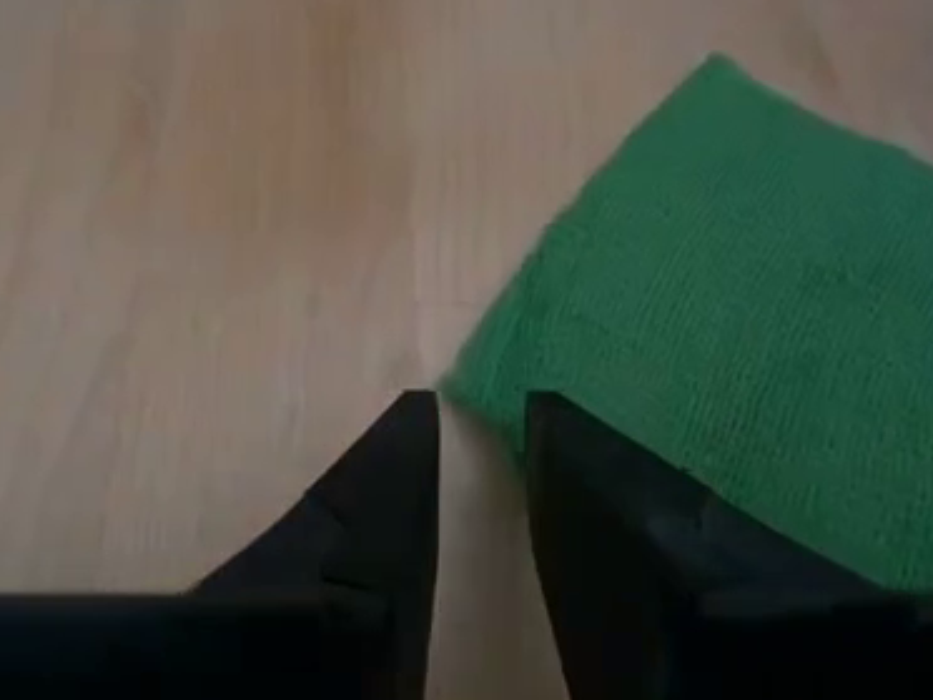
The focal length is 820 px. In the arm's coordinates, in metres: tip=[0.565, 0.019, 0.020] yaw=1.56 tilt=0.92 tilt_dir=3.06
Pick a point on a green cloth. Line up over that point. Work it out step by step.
Green cloth: at (916, 377)
Going straight down, the gripper lands at: (473, 449)
Error right in the picture ≈ 0.071 m
Error up in the picture ≈ 0.013 m
Picture right, in the arm's axes = (cos(yaw), sin(yaw)) = (cos(1.56), sin(1.56)) = (0.011, 1.000)
Picture up, in the arm's axes = (-sin(yaw), cos(yaw)) = (-1.000, 0.011)
Move = error right * picture right + error up * picture up = 0.071 * (0.011, 1.000) + 0.013 * (-1.000, 0.011) = (-0.012, 0.071) m
Goal = tip + move = (0.565, 0.019) + (-0.012, 0.071) = (0.553, 0.090) m
Length of the move = sqrt((-0.012)^2 + 0.071^2) = 0.072 m
Lined up already (within 0.02 m)? 0.072 >= 0.02, so no
